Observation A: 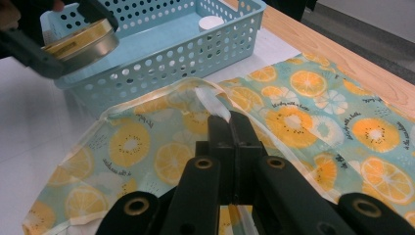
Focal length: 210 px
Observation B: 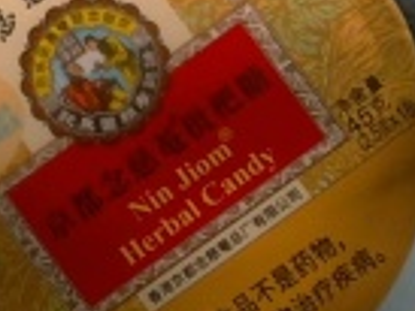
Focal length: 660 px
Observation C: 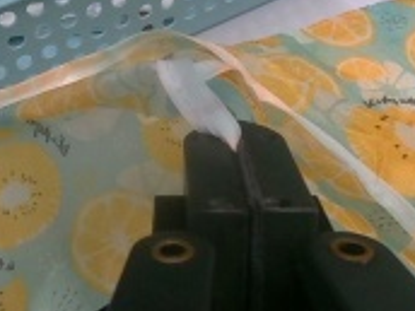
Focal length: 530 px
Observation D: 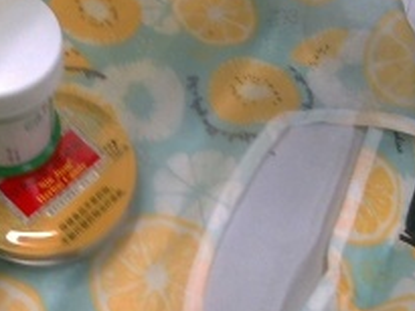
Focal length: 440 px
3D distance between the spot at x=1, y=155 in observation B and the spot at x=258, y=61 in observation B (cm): 3.1
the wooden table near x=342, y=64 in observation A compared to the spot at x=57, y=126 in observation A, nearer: spot at x=57, y=126 in observation A
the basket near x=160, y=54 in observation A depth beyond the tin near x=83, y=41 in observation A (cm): 9.3
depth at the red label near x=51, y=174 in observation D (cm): 15.9
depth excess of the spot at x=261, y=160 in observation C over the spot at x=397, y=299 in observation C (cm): 3.1
